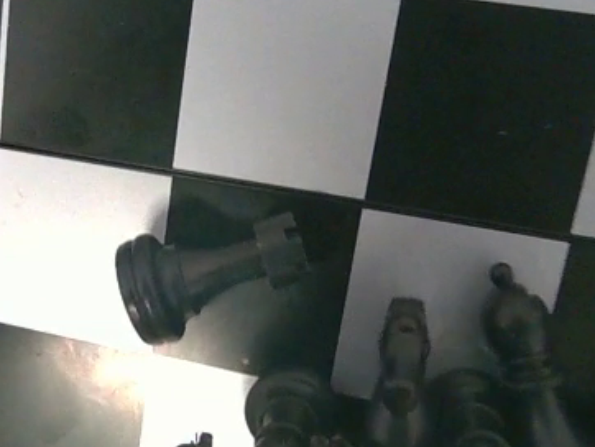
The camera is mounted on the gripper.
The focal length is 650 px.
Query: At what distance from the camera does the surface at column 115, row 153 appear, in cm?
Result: 10.6
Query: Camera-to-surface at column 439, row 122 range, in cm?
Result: 10.0
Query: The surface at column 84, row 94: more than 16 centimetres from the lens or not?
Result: no
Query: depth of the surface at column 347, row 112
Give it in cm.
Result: 10.2
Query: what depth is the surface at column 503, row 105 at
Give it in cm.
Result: 9.9
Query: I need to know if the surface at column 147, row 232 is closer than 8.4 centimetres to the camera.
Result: no
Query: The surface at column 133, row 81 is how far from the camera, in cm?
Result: 10.4
